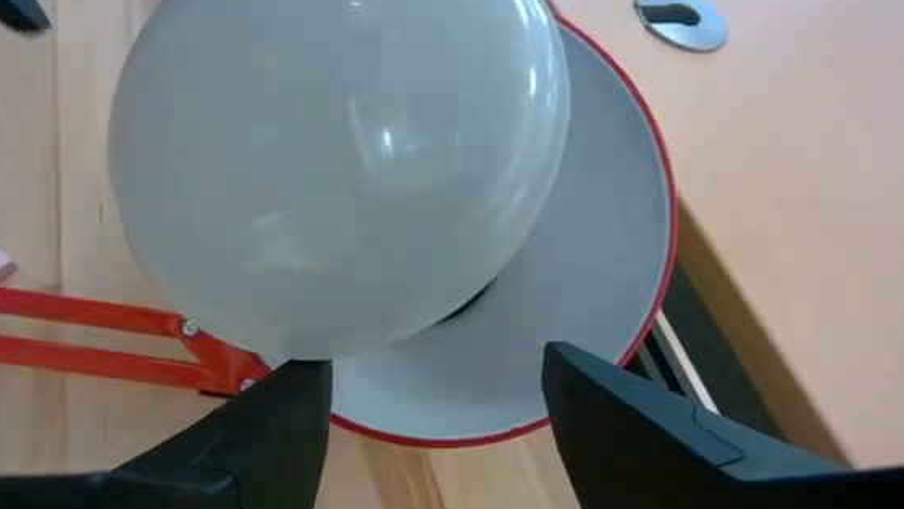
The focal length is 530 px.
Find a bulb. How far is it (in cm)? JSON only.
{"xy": [339, 125], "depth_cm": 8.7}
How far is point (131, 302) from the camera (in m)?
0.241
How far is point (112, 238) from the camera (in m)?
0.255
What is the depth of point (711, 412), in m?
0.076
